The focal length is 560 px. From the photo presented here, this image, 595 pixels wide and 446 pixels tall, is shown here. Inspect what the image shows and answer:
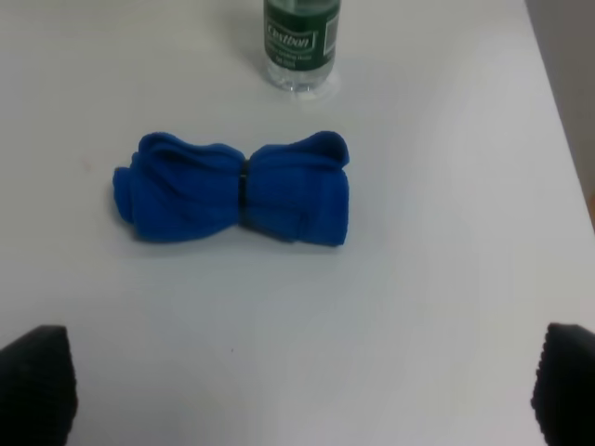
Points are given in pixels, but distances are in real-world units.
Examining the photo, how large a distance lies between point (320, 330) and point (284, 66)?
22.0 centimetres

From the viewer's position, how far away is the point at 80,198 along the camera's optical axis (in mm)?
427

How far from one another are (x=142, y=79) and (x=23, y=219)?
0.521 feet

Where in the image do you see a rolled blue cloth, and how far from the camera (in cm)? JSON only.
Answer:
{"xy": [232, 189], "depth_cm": 38.0}

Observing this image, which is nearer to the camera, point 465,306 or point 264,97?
point 465,306

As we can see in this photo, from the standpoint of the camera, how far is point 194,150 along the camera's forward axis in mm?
382

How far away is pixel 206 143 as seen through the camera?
462 mm

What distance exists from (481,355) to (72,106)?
372 mm

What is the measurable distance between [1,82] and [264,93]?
0.221m

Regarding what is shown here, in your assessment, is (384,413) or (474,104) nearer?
(384,413)

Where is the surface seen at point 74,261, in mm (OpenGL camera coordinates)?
(-158, -27, -400)

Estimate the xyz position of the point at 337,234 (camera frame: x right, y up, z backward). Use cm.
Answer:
(2.6, -0.8, -40.1)

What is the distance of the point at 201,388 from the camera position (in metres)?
0.359

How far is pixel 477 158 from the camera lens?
471 millimetres

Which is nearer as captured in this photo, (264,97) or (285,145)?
(285,145)

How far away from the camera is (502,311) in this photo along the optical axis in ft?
1.311

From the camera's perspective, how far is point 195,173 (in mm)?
374

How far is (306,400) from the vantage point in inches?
14.17
